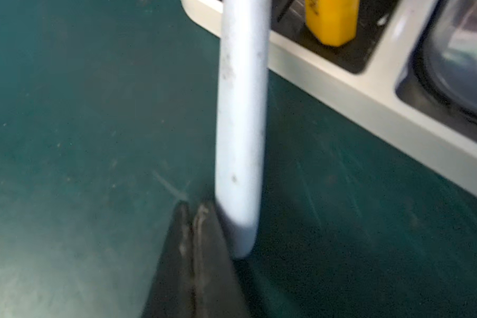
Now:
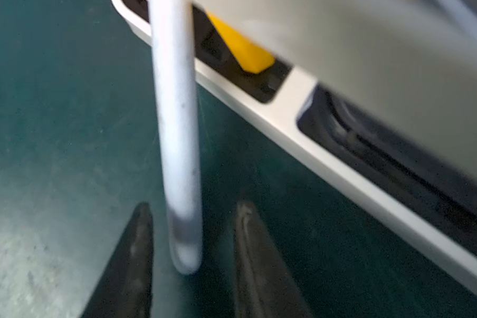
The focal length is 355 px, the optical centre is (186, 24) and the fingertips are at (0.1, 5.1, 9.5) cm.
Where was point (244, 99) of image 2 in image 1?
[330, 69]
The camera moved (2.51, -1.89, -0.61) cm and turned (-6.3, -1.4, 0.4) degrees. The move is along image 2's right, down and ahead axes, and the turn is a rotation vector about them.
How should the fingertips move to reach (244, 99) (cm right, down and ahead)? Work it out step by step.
Match in image 1: (330, 69)
Lens distortion: small
Without the rotation = (330, 69) rotated by (6.3, 1.4, -0.4) degrees = (339, 29)
Parallax in x = 339 - 244 = 95 px
Pixels from centre = 339 - 186 = 153 px
Depth = (focal length × move right - pixels from centre × move ahead) / parallax = (355 × 2.51 - 153 × (-0.61)) / 95 = (891.05 - (-93.33)) / 95 = 984.38 / 95 = 10.4 cm
Right of the camera = (x - centre x) × depth / focal length = (244 - 186) × 10.4 / 355 = 1.7 cm
Down from the camera = (y - centre y) × depth / focal length = (99 - 24) × 10.4 / 355 = 2.2 cm
From the fingertips = (right, down, depth) - fingertips = (1.7, 2.2, 10.4) - (0.1, 5.1, 9.5) = (1.6, -2.9, 0.9) cm
Would closing now pinch that exact spot? no
